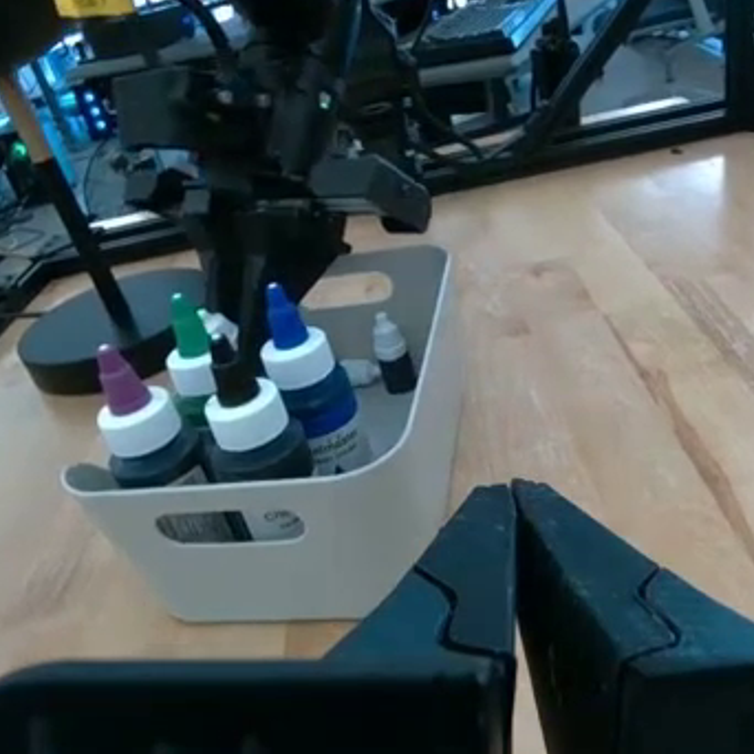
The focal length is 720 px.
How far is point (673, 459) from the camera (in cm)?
33.3
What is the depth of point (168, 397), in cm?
27.2
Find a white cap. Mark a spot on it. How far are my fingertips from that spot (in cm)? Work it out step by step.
Where the fingertips would meet: at (503, 501), depth: about 11.0 cm
White cap: at (248, 424), depth: about 24.8 cm
Forward = object depth - fingertip depth = 24.8 - 11.0 = 13.8 cm
Right of the fingertips: about -7.6 cm
Down from the fingertips: about -0.2 cm
Total distance = sqrt(forward^2 + right^2 + down^2) = sqrt(13.8^2 + (-7.6)^2 + (-0.2)^2) = 15.8 cm
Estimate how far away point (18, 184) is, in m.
3.94
